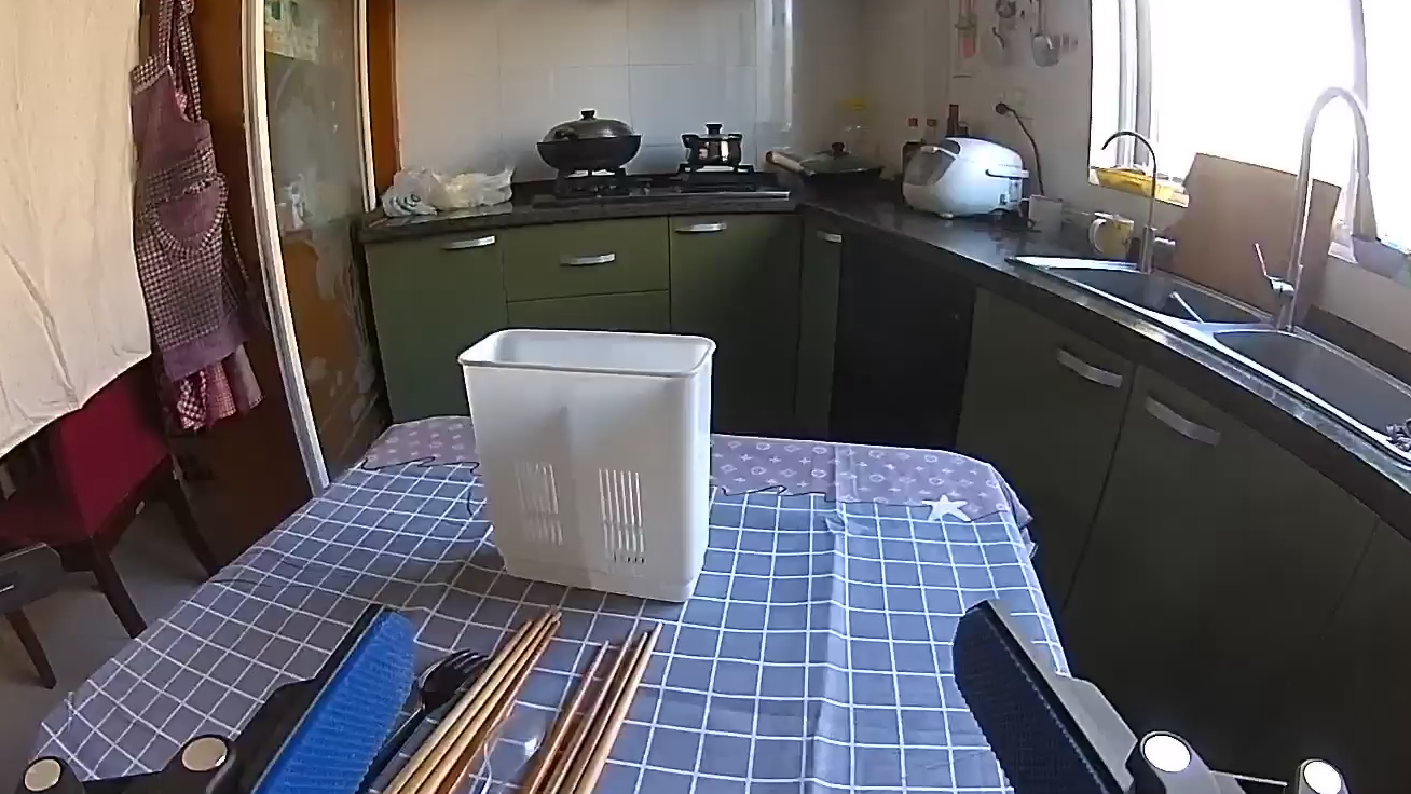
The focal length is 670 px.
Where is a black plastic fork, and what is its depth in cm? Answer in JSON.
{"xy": [434, 697], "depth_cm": 33.1}
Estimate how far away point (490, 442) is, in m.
0.392
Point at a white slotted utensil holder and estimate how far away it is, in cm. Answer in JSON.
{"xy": [598, 459], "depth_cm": 37.7}
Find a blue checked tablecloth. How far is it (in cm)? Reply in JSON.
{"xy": [833, 692], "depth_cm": 34.1}
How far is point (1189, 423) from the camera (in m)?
0.608
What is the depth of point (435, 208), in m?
1.877
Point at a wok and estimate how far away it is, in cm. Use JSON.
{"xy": [590, 144], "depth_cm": 182.8}
